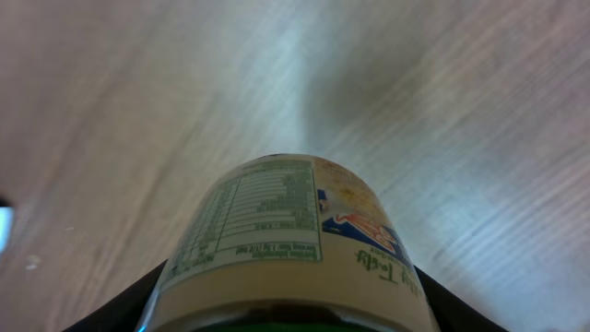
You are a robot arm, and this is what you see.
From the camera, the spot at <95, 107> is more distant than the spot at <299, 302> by 25.8cm.
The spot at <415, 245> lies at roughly 31.9cm from the camera.
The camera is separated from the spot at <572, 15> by 24.2cm.
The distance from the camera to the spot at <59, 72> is 30.4cm.
